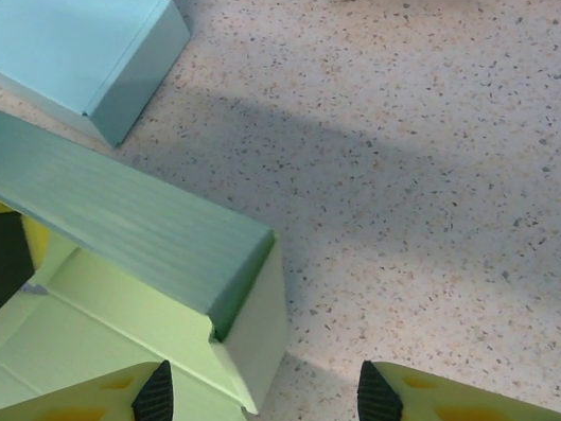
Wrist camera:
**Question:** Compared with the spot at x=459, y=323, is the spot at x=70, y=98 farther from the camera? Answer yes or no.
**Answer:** yes

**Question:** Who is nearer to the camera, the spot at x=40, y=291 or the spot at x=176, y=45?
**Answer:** I'd say the spot at x=40, y=291.

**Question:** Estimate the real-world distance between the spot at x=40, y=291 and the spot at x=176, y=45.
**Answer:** About 20.3 centimetres apart.

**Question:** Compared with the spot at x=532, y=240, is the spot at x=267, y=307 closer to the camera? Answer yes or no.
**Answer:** yes

